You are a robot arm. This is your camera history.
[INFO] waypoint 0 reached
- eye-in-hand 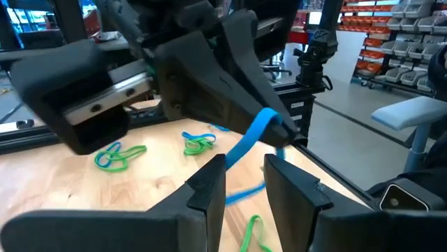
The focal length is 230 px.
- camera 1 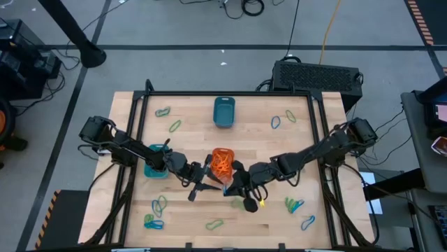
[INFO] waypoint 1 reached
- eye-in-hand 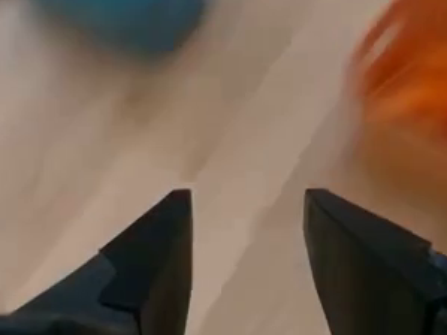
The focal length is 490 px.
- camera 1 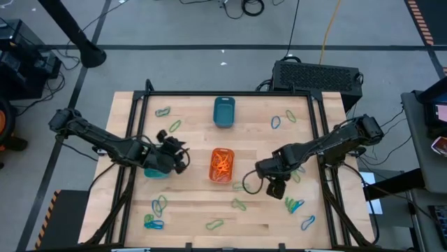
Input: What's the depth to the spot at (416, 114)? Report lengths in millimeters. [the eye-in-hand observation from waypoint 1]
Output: 237 mm
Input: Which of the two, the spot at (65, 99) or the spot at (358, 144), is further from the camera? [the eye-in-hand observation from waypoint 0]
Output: the spot at (358, 144)
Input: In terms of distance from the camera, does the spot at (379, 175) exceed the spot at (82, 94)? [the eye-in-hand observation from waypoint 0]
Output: yep
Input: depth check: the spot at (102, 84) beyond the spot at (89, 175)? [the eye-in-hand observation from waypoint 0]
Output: nope
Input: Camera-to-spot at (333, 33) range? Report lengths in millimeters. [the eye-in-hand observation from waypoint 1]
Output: 310 mm
